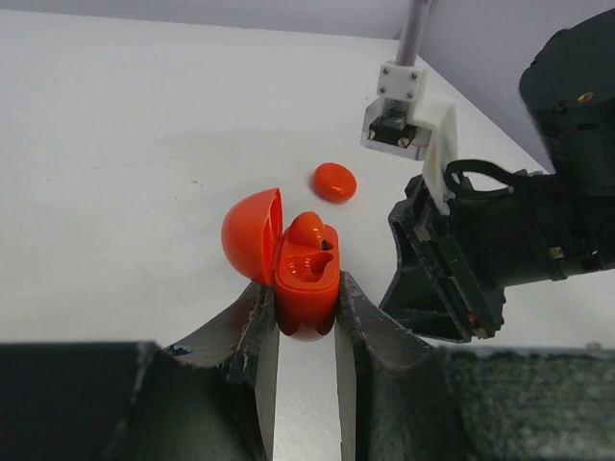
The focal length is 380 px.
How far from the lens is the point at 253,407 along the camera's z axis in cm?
8.0

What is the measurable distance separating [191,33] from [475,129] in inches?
19.38

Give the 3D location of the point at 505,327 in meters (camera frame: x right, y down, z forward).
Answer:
(0.203, 0.096, 0.383)

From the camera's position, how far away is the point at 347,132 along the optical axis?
505 millimetres

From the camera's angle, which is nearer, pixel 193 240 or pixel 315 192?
pixel 193 240

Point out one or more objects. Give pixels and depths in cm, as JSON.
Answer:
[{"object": "open red charging case", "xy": [307, 280], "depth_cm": 11.9}]

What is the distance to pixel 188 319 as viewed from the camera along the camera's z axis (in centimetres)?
27.0

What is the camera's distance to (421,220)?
0.690ft

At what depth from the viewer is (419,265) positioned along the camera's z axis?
9.35 inches

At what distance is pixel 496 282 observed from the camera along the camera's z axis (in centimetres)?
21.7

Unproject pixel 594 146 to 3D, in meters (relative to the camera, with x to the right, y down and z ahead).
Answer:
(0.109, -0.034, 0.142)

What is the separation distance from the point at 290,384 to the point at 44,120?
312mm

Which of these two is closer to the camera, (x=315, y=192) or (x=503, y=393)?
(x=503, y=393)

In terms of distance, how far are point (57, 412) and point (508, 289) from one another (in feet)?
1.532

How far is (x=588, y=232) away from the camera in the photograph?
180 millimetres

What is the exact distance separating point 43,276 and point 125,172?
4.55 inches

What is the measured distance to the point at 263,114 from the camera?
1.507ft

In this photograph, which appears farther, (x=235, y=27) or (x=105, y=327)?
(x=235, y=27)
